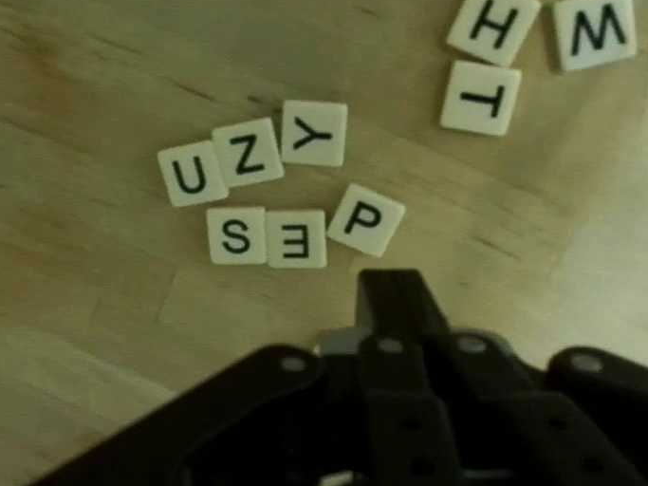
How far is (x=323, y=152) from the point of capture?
0.685 ft

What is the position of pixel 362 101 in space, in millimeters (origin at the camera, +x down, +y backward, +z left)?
(-42, -207, -11)

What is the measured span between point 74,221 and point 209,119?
5.9 cm

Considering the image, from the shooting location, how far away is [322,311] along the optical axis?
232 millimetres

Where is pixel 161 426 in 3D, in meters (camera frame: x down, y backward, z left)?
(0.027, -0.101, 0.024)

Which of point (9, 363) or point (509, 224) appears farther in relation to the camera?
point (9, 363)

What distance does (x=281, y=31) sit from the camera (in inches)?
7.94

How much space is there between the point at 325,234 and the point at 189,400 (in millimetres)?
116

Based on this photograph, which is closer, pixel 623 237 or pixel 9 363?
pixel 623 237

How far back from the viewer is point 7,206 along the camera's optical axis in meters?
0.226

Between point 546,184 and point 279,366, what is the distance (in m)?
0.126

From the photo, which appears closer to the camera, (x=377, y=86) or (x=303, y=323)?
(x=377, y=86)

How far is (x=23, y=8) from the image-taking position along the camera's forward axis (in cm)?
20.3

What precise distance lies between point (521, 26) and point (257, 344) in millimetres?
128

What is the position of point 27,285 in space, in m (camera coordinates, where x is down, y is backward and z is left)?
(0.015, -0.236, 0.104)

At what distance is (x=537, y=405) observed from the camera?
4.11 inches

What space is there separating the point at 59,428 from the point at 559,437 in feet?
0.697

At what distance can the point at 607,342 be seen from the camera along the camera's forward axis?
22.9 centimetres

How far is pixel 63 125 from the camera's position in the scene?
0.215 m

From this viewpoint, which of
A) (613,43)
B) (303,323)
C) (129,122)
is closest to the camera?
(613,43)

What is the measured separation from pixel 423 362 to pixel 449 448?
31 mm

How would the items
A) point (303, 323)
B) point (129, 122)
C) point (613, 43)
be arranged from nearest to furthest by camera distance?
point (613, 43), point (129, 122), point (303, 323)

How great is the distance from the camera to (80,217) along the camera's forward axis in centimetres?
22.6
